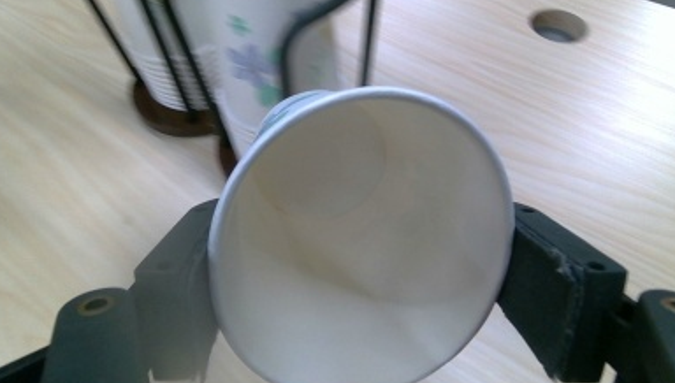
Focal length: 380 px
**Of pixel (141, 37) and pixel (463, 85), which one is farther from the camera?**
pixel (463, 85)

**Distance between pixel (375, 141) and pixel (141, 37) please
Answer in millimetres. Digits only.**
183

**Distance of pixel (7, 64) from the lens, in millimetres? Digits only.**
326

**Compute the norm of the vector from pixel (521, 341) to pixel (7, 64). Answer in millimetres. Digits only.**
450

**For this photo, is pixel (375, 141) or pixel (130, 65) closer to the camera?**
pixel (375, 141)

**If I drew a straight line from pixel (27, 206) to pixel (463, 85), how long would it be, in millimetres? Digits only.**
329

